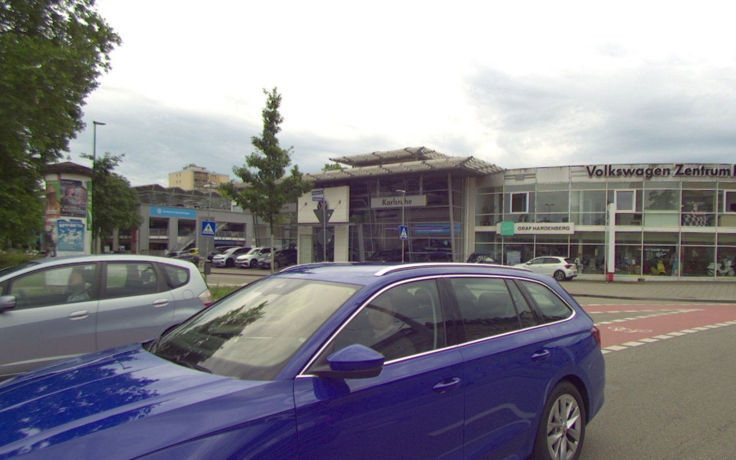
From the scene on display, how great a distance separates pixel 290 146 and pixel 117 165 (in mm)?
11881

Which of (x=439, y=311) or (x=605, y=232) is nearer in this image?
(x=439, y=311)

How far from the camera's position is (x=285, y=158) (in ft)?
53.5

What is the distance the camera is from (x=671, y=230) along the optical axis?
3250 cm

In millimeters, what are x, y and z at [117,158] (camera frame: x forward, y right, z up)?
(24091, -11956, 3285)

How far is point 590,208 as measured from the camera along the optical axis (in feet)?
112

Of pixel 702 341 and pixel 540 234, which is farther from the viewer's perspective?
pixel 540 234

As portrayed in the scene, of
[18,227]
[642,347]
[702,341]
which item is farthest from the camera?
[18,227]

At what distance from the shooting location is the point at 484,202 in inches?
1479

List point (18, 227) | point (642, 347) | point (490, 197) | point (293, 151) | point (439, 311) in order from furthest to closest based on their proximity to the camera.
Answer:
point (490, 197)
point (18, 227)
point (293, 151)
point (642, 347)
point (439, 311)

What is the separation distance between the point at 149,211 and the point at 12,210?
1799 inches

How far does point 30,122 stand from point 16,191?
208 inches

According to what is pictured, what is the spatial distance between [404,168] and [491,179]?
6.40 meters

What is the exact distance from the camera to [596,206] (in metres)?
36.2

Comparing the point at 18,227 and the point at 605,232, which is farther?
the point at 605,232

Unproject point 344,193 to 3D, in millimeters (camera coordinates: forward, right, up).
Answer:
(39330, -1826, 2707)

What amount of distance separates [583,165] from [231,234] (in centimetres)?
5825

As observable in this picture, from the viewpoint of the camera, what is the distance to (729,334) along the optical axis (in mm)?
10240

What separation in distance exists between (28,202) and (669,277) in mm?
36852

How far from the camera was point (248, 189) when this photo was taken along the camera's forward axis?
17.3m

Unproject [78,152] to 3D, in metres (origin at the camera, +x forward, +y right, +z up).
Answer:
(23.19, -13.33, 3.41)

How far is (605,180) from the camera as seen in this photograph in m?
33.3

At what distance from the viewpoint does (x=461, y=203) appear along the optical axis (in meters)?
37.5
